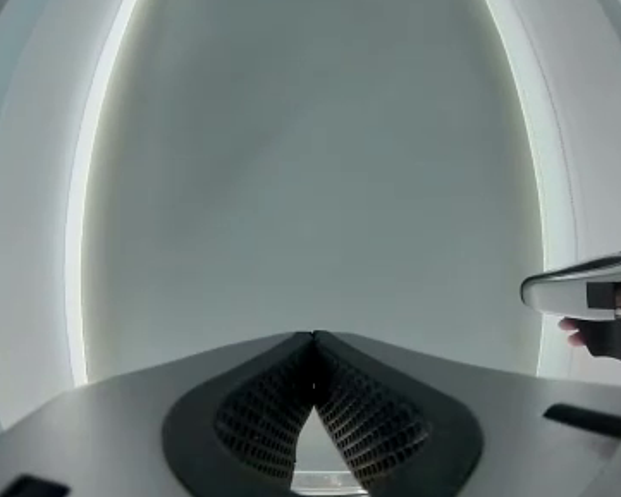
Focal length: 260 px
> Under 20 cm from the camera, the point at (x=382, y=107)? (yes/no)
no
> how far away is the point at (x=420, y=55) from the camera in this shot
Maybe 35 cm.
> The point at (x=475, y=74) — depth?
The depth is 35 cm.
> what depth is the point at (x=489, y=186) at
Looks like 36 cm.
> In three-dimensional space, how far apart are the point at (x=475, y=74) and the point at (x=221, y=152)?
I'd say 46 cm.
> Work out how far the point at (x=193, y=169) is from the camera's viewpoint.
Its depth is about 36 cm.
